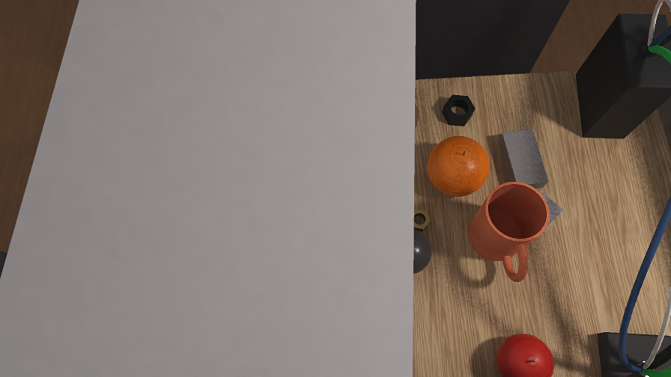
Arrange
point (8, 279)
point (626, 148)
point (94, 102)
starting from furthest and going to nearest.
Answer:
point (626, 148) → point (94, 102) → point (8, 279)

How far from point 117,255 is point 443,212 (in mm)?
516

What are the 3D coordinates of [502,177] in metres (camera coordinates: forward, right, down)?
(0.710, 0.230, -0.015)

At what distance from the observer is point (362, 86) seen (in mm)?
272

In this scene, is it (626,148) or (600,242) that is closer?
(600,242)

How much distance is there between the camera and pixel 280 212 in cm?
25.0

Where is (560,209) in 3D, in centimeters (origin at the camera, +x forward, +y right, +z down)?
(65.4, 28.6, 2.6)

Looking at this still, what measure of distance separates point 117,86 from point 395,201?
0.16 meters

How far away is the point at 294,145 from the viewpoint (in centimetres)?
26.2

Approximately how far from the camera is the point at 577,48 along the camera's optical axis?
1.84 metres

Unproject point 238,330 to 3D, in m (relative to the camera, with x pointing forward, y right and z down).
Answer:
(0.231, -0.044, 0.064)

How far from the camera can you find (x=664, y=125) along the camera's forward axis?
75.8 cm

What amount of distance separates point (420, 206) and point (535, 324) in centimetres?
20.7

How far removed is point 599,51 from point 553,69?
1229mm

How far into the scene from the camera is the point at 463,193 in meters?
0.66

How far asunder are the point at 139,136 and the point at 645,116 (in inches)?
25.04

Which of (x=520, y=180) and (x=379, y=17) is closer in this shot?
(x=379, y=17)

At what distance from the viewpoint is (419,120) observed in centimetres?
74.6

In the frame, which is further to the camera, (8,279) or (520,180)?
(520,180)

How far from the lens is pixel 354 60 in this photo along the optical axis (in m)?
0.28

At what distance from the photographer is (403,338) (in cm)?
22.7

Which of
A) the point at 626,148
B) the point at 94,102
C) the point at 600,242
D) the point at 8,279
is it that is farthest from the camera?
the point at 626,148

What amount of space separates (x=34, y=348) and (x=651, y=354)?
22.50 inches
